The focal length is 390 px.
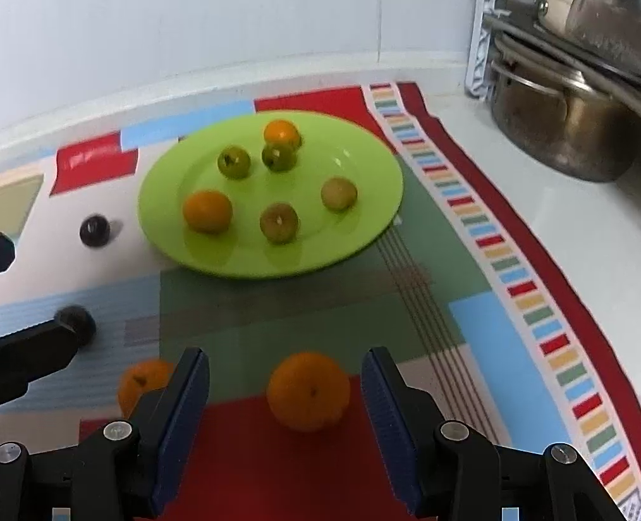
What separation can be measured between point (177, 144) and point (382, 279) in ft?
0.77

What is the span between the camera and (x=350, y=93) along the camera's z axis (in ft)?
1.38

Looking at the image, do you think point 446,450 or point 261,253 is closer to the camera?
point 446,450

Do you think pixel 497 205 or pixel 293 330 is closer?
pixel 293 330

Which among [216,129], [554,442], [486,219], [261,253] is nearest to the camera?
[554,442]

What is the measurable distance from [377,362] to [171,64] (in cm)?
40.0

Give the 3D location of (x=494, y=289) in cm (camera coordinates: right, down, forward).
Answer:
(12.3, 2.1, 25.5)

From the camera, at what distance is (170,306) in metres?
0.25

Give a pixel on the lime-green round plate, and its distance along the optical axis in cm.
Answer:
[381, 196], 29.5 cm

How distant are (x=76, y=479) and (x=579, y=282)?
0.32 metres

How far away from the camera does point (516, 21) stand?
0.33m

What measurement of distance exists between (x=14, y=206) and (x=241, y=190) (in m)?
0.27

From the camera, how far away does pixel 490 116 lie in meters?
0.43

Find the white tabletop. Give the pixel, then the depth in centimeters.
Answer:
(615, 247), 28.4 centimeters

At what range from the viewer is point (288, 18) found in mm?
365

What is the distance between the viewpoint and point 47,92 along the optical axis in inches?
13.28

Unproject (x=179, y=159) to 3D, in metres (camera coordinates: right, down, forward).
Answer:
(-0.130, -0.094, 0.338)

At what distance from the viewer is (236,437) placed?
0.625 ft

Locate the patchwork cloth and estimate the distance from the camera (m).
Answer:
[501, 260], 0.274 m

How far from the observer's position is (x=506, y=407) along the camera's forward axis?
19.9cm
